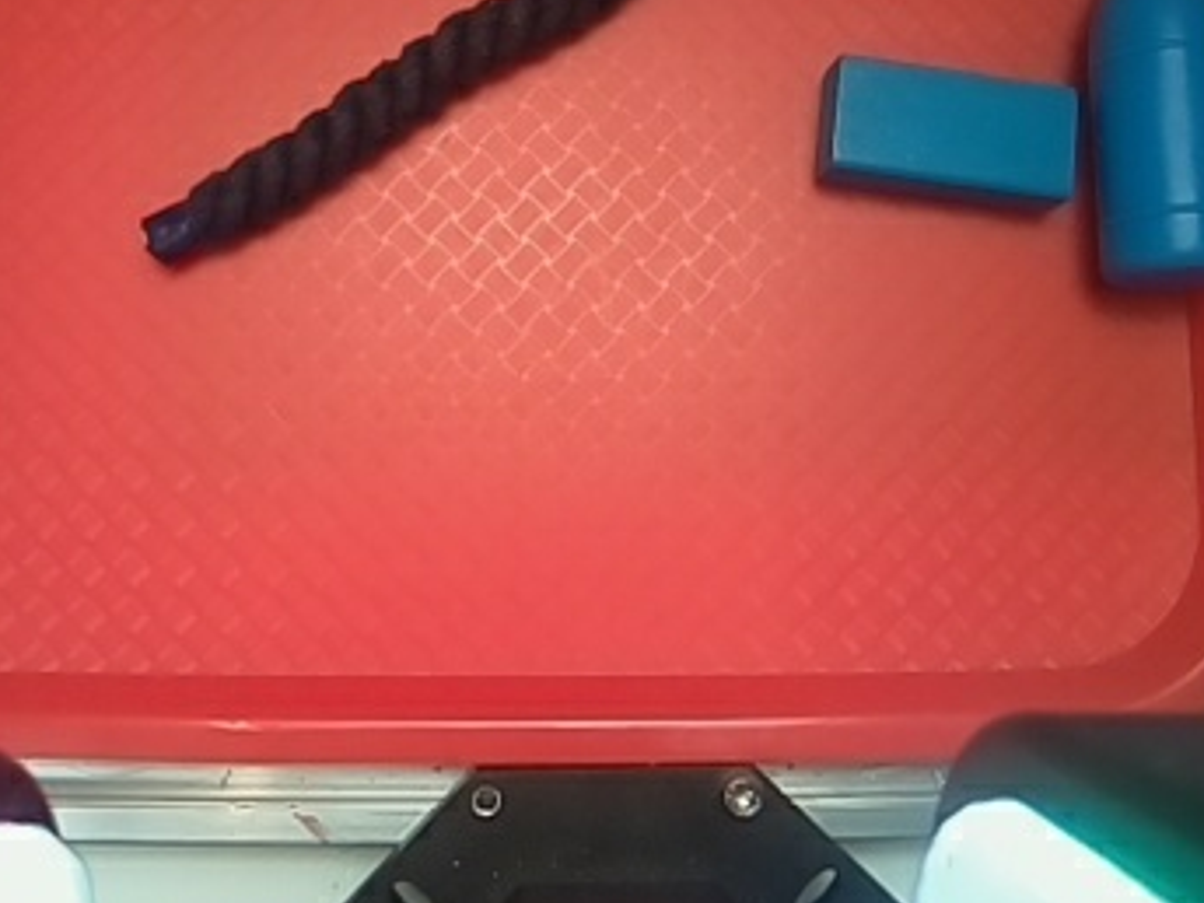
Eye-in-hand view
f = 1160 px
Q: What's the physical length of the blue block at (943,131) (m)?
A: 0.064 metres
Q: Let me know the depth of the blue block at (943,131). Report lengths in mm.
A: 281 millimetres
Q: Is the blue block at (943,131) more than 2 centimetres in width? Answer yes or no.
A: Yes
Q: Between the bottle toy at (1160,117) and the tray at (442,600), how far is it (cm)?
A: 20.8 centimetres
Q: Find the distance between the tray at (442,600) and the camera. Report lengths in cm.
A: 28.5 centimetres
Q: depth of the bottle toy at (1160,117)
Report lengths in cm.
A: 26.8 centimetres
